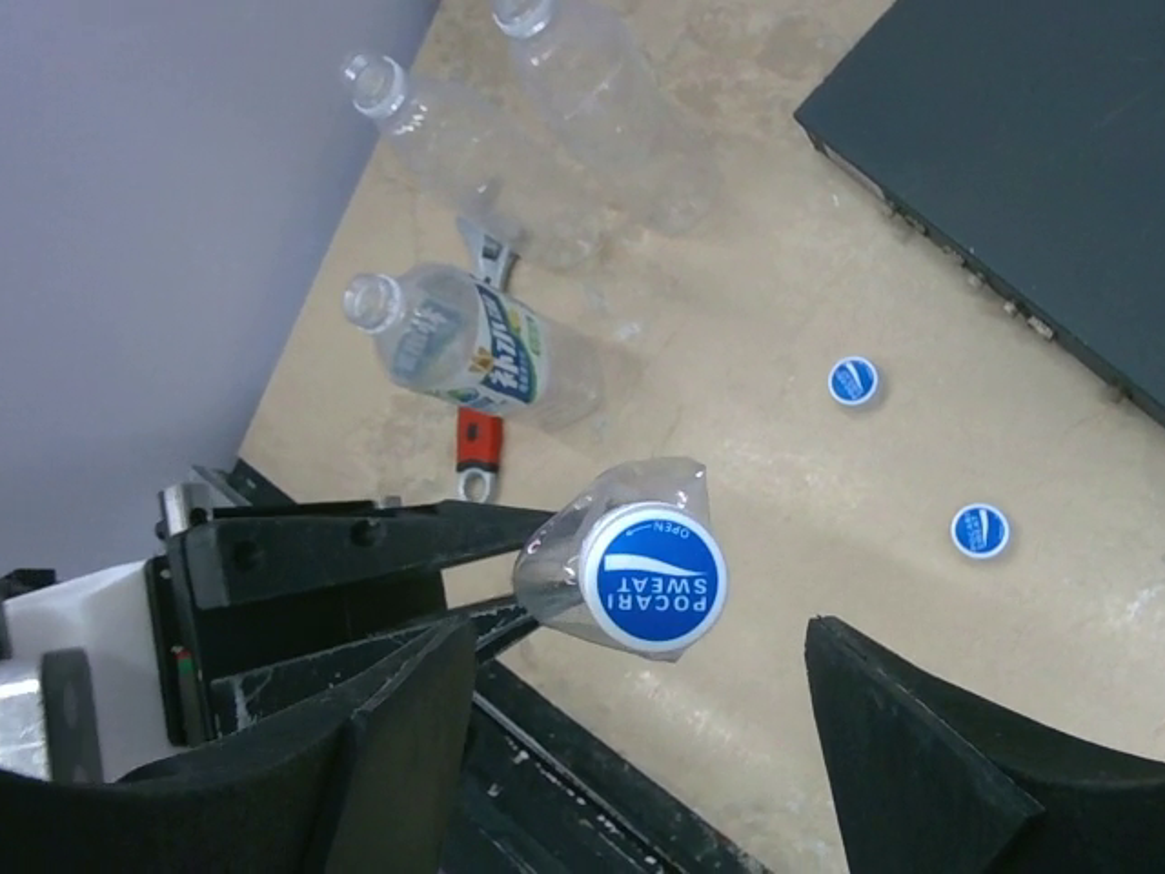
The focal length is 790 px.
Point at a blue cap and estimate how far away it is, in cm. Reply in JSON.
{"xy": [978, 528], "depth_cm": 41.9}
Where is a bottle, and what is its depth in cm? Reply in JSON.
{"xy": [608, 113], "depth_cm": 42.6}
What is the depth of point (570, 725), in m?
0.529
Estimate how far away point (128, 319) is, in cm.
62.4
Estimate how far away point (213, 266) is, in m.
0.659
